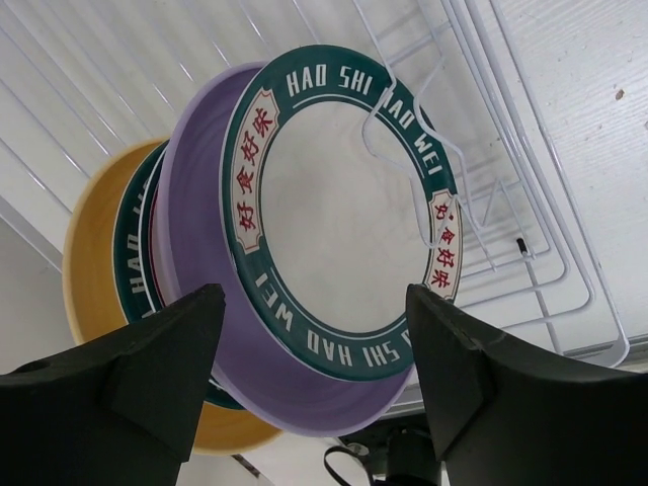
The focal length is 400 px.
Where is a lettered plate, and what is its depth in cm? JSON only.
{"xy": [327, 247], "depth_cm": 20.9}
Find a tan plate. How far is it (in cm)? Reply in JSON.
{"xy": [226, 432], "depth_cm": 21.9}
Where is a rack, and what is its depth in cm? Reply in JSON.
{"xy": [115, 68], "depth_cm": 30.5}
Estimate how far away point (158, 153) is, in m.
0.209
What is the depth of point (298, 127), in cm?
20.1
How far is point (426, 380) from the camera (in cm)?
11.7
